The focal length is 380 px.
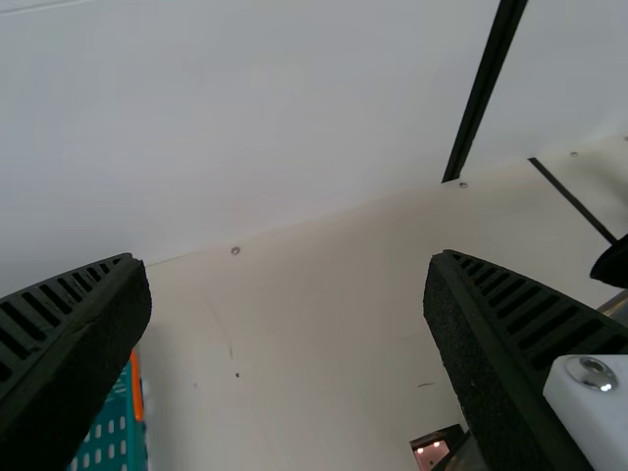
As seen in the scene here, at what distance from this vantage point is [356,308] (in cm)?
59.0

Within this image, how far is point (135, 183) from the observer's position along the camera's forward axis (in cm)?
51.0

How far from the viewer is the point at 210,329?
0.577 metres

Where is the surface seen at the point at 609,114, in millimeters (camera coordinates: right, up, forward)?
(582, 226, 745)

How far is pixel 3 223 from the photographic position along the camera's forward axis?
1.606ft

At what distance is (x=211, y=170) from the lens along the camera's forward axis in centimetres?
53.5

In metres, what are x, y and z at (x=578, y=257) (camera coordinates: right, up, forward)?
(0.438, -0.047, 0.628)

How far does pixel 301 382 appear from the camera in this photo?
526mm

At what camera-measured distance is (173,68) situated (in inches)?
16.28

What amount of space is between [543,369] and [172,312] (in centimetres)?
59.5

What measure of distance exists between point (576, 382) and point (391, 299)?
1.791 ft

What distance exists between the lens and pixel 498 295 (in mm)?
91

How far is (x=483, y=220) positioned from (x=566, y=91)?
25.9 centimetres

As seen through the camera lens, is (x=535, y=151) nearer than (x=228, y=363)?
No

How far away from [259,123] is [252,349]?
320 mm

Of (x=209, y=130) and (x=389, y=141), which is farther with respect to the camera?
(x=389, y=141)

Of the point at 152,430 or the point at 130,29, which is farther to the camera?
the point at 152,430

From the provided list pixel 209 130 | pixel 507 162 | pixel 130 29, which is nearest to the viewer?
pixel 130 29

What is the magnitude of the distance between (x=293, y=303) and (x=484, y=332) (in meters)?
0.529

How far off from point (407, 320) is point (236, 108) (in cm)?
38.5

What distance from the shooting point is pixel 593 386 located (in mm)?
61

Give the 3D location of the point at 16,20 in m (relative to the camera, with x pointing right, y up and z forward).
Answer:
(-0.266, 0.187, 0.340)

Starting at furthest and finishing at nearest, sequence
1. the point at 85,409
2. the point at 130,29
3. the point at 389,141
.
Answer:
the point at 389,141, the point at 130,29, the point at 85,409
